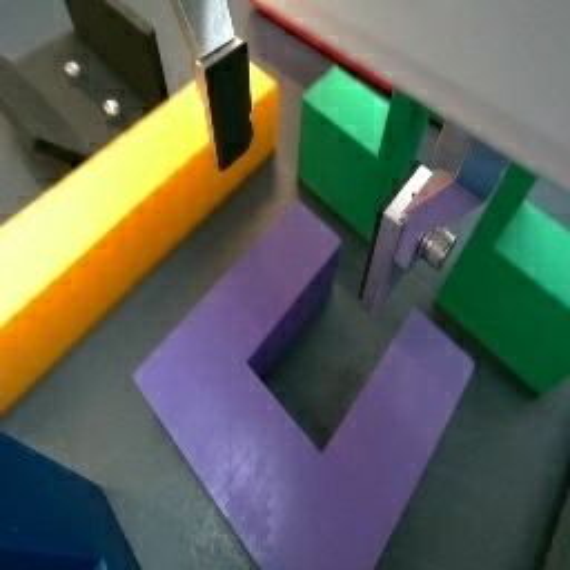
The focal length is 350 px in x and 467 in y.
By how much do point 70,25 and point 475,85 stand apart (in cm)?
35.6

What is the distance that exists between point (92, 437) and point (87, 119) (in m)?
0.17

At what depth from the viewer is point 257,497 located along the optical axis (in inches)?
4.78

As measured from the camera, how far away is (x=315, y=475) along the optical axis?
125mm

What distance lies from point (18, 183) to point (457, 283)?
266mm

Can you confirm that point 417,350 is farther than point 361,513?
Yes

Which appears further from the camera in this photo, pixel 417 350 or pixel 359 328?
pixel 359 328

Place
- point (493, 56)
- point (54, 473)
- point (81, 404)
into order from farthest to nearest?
1. point (81, 404)
2. point (54, 473)
3. point (493, 56)

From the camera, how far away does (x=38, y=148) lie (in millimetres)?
188

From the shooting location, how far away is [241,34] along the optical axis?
295 mm

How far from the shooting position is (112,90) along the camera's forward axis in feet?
0.82

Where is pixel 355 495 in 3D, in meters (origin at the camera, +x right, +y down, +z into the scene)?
(0.027, 0.056, 0.122)

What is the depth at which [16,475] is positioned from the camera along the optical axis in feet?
0.29

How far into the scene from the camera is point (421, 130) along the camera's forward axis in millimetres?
169

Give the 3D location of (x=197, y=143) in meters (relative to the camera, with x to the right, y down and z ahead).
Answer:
(-0.043, -0.056, 0.184)

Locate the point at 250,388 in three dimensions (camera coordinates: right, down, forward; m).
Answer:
(-0.011, 0.031, 0.138)

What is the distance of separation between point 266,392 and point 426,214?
77 millimetres

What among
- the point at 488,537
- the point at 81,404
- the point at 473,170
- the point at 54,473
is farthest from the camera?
the point at 81,404

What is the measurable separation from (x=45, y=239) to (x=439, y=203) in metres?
0.16

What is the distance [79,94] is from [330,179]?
188 mm

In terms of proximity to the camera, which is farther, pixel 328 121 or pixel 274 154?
pixel 274 154

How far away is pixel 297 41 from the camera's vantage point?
0.29 meters

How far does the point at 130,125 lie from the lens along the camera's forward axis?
0.772 feet
